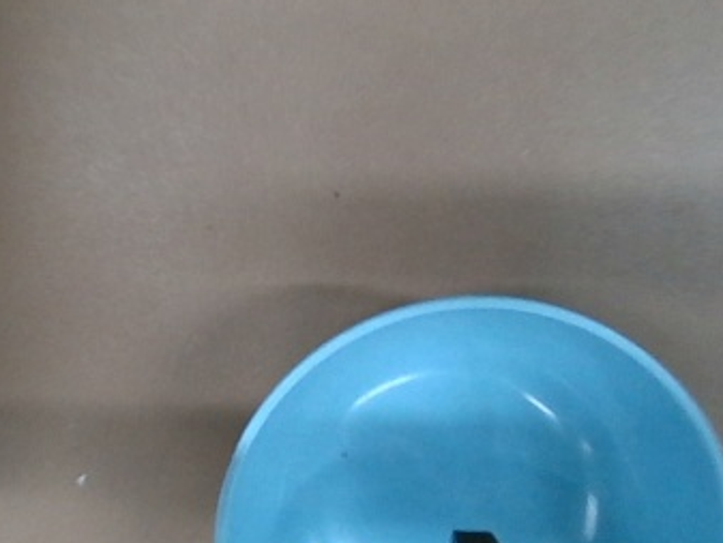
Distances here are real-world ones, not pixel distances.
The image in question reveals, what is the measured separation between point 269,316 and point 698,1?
0.166m

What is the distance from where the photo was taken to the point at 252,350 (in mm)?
269

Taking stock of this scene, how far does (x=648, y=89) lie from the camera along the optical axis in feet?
0.895

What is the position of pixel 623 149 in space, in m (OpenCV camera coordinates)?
(0.082, -0.039, 0.274)

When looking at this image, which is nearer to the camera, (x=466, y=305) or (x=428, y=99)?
(x=466, y=305)

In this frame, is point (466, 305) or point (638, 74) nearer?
point (466, 305)

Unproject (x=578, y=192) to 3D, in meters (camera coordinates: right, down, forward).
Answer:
(0.068, -0.025, 0.274)

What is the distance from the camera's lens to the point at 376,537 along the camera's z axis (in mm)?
265

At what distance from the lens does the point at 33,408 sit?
26.4 cm

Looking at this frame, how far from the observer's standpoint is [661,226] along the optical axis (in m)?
0.278

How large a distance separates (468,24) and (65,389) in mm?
174

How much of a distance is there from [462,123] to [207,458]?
13.6 centimetres

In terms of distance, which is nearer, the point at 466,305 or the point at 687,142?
the point at 466,305

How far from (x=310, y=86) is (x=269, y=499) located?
127 mm

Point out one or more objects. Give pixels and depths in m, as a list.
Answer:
- blue bowl (488,494): 0.269 m

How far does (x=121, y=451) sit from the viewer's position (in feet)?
0.880

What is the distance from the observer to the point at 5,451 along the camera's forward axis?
26.4 cm

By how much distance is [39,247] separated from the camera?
259mm
